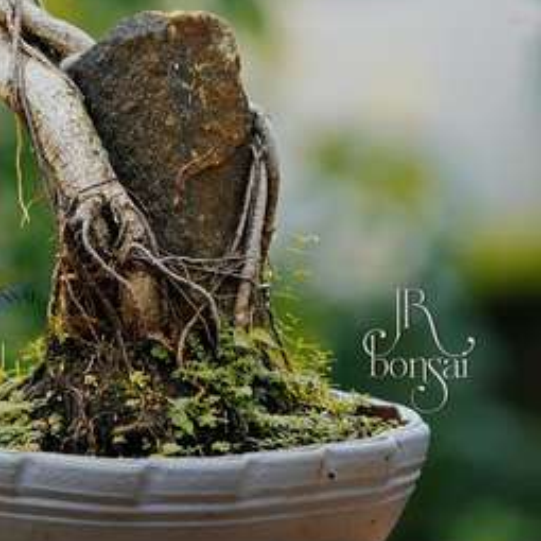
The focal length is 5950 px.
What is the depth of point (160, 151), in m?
3.10
